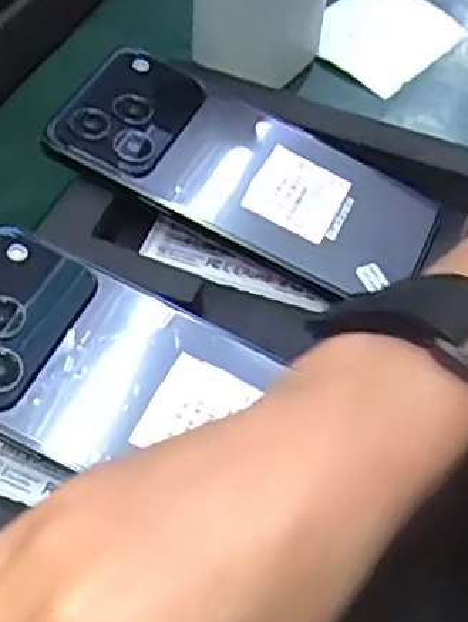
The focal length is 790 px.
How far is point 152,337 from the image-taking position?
0.283 metres

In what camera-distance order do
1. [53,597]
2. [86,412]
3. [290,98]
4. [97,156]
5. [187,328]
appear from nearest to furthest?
[53,597], [86,412], [187,328], [97,156], [290,98]

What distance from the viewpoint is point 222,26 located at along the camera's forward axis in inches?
16.08

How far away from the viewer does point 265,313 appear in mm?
328

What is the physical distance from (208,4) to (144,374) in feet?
0.711

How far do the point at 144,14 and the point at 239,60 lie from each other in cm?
7.6

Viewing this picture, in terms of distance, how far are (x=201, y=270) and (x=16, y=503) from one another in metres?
0.125

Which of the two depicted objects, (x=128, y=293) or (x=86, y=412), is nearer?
(x=86, y=412)

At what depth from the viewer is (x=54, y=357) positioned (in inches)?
10.67

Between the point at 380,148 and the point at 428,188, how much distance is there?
28 millimetres

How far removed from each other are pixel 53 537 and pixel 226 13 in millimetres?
303

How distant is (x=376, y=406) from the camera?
7.23 inches

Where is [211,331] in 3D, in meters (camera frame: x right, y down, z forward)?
(-0.008, 0.008, 0.290)

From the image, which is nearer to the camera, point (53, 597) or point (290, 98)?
point (53, 597)

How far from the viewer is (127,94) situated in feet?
1.120

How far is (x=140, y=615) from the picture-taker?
15.4cm

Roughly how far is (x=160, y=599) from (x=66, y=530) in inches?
1.19

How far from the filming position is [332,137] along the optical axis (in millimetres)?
361

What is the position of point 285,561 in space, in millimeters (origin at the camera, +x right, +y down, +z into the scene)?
(11, 53, 165)

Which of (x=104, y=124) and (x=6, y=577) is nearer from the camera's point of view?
(x=6, y=577)

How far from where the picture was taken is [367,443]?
17.9 centimetres

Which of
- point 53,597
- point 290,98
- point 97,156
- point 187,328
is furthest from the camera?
point 290,98

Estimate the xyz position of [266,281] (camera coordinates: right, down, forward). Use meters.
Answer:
(0.013, -0.012, 0.330)
